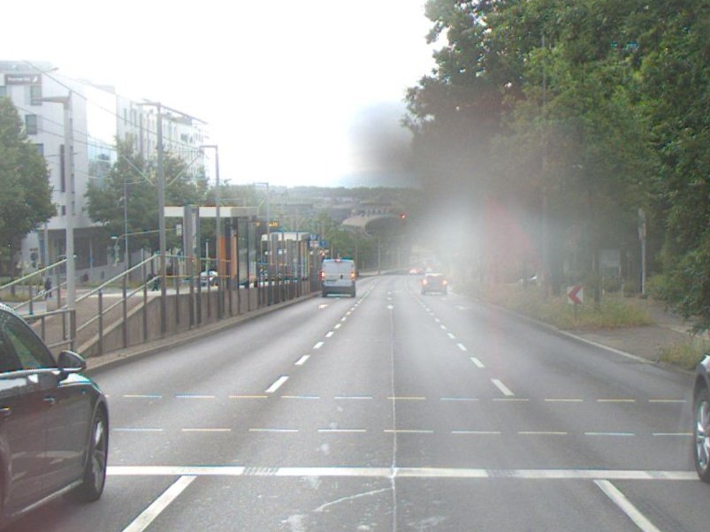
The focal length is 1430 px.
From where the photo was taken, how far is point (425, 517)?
9.31 meters

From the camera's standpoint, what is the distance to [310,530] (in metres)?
8.83

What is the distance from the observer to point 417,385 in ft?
68.2

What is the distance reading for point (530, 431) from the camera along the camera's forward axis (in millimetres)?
14777

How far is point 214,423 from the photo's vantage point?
15.8 m

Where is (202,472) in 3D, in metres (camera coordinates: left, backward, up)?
(1.22, -11.53, -1.58)

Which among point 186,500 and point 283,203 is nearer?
point 186,500

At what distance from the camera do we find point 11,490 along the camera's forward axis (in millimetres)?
7694

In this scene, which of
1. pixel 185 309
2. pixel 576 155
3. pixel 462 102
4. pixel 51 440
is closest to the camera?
pixel 51 440

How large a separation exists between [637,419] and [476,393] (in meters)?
3.59

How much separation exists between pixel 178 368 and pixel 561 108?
22791 millimetres

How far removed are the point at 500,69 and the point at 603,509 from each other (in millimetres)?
44016

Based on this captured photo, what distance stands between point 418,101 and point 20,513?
4838cm

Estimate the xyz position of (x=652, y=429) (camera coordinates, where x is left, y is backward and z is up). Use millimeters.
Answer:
(-3171, -15047, -1650)

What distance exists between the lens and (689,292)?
82.0 ft

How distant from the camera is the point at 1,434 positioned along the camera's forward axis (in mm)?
7263

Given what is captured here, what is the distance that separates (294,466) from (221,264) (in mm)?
36080

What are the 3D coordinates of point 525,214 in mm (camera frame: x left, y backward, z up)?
(-6809, -56591, 1973)

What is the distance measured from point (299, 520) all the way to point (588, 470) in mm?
3455

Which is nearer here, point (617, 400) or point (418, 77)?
point (617, 400)

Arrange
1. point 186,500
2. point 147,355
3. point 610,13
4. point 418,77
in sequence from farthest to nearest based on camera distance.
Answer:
point 418,77 > point 147,355 > point 610,13 > point 186,500

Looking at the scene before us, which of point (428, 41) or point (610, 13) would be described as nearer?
point (610, 13)

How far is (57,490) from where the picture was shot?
8793mm
